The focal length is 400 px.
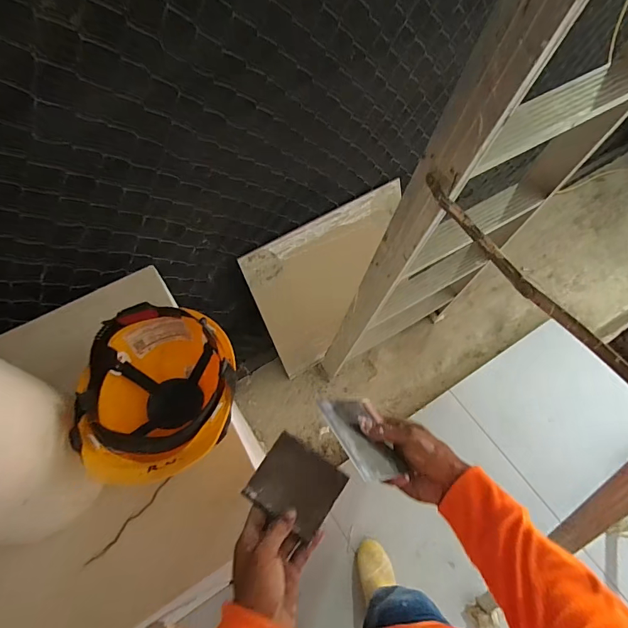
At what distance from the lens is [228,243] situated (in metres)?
1.136

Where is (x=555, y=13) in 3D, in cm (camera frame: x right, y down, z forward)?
(20.8, -25.9, 34.7)

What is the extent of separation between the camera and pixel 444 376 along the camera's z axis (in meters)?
1.589

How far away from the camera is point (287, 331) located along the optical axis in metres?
1.442

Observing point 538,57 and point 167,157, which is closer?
point 538,57

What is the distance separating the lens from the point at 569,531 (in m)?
0.609

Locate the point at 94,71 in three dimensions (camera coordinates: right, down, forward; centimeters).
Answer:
(-34.9, -38.5, 63.9)

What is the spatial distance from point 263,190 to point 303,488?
2.562 feet

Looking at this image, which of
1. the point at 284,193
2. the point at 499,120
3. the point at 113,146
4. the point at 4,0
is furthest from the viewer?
the point at 284,193

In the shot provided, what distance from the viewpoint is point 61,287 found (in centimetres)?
92.6

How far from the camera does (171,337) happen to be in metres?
0.689

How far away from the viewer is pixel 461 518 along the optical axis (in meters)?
0.444

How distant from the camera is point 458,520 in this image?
1.464 feet

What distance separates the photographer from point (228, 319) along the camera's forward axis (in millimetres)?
1298

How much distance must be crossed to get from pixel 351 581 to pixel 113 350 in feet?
3.589

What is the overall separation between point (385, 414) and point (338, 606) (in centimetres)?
63.7

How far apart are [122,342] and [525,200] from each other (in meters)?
0.856

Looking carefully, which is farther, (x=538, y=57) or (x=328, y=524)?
(x=328, y=524)

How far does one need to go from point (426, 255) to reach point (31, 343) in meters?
0.809

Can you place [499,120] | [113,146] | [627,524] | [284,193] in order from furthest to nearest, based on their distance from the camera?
1. [627,524]
2. [284,193]
3. [113,146]
4. [499,120]

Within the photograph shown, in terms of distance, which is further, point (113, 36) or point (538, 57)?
point (113, 36)

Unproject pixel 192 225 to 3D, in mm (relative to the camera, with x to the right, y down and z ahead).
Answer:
(-299, -218, 988)

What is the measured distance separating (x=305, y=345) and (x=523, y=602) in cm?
116.9
